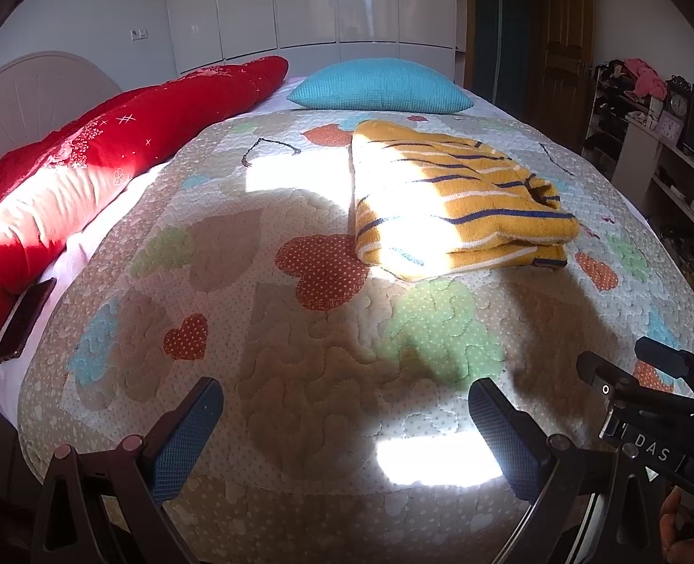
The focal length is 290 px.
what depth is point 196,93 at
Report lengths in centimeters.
around 55.1 cm
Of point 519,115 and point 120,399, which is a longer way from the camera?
point 519,115
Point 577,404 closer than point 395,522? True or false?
false
